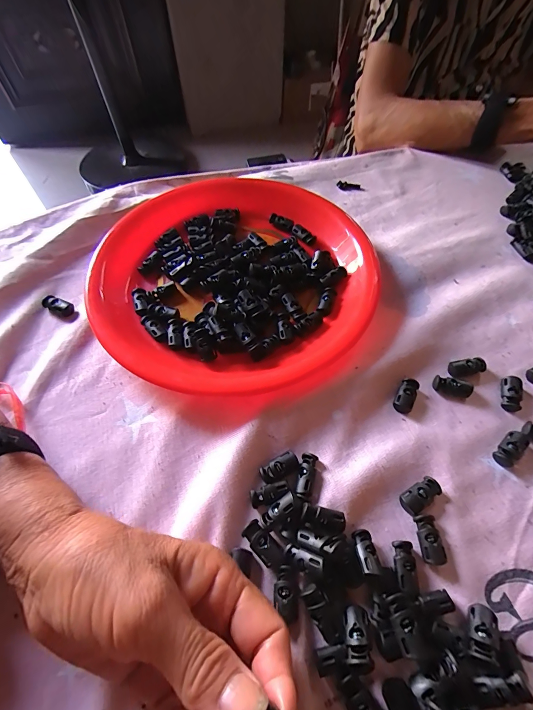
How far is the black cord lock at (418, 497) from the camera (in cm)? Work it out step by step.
Edge pixels: (404, 510), (435, 480)
Real size ≈ 2.9 cm
Size in the image = √((435 − 404)² + (510 − 480)²) = 43 px
Focal length ≈ 330 px
Depth = focal length × real size / size in the image = 330 × 2.9 / 43 = 22.3 cm
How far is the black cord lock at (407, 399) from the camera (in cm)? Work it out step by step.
Edge pixels: (412, 378), (399, 413)
Real size ≈ 2.9 cm
Size in the image = √((412 − 399)² + (413 − 378)²) = 37 px
Depth = focal length × real size / size in the image = 330 × 2.9 / 37 = 25.9 cm
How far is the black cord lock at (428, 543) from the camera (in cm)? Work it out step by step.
Edge pixels: (423, 515), (437, 566)
Real size ≈ 3.3 cm
Size in the image = √((437 − 423)² + (566 − 515)²) = 53 px
Depth = focal length × real size / size in the image = 330 × 3.3 / 53 = 20.5 cm
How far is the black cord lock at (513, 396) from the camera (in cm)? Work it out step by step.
Edge pixels: (511, 375), (511, 413)
Real size ≈ 2.9 cm
Size in the image = 413 − 375 = 38 px
Depth = focal length × real size / size in the image = 330 × 2.9 / 38 = 25.2 cm
